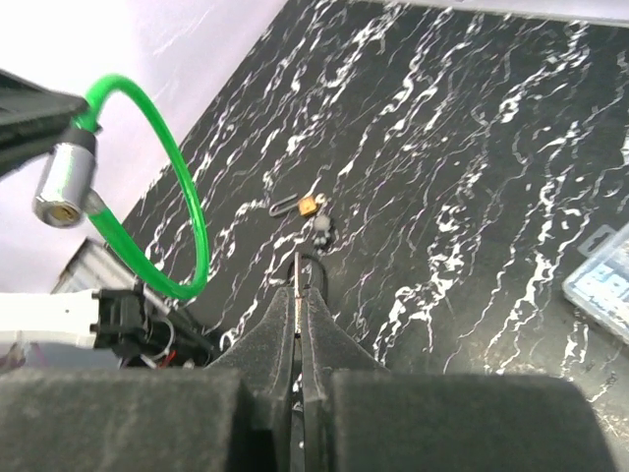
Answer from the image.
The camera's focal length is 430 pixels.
Estimate the camera's range to the spot at 241,128. Measure in inches. Just the number.
=> 32.7
Looking at this photo, what's the depth of the spot at 112,233 (inches)? Just the number.
=> 9.3
The spot at 15,88 is how far from the camera (inches)? Just the number.
=> 9.8
dist the spot at 112,233 to the spot at 15,88 (inches)? Just the number.
=> 4.3
Between the spot at 411,233 and the spot at 608,97, how far is it (inches)? Just the number.
=> 12.6
